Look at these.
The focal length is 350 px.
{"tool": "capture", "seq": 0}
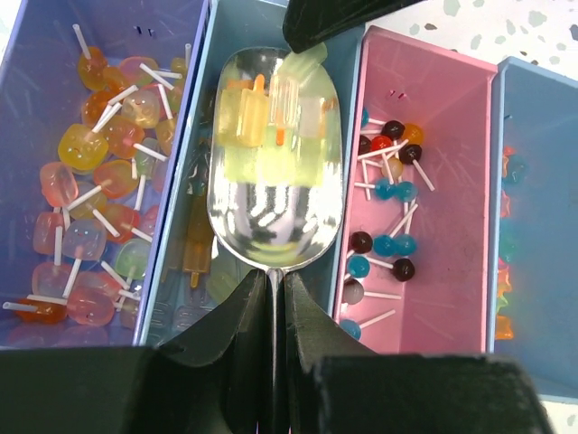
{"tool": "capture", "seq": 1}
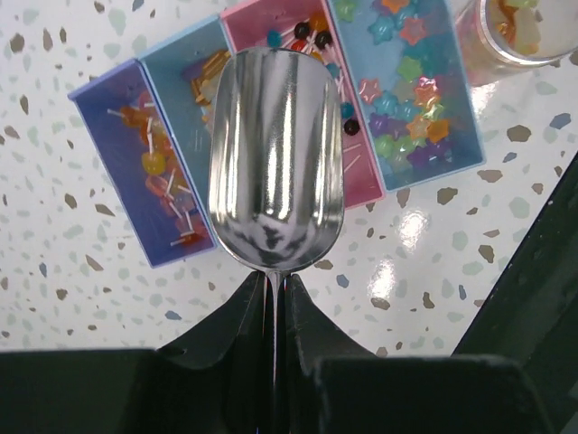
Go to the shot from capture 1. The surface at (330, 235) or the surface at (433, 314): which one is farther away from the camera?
surface at (433, 314)
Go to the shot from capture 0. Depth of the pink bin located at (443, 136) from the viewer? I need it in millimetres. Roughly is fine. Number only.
221
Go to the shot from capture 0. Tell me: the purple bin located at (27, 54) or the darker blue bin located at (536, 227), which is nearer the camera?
purple bin
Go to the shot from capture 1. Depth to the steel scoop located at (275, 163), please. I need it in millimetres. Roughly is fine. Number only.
129
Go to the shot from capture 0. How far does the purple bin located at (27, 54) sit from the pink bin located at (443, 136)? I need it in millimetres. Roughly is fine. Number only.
224
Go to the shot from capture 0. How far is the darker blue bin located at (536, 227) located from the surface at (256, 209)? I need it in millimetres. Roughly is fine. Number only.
204
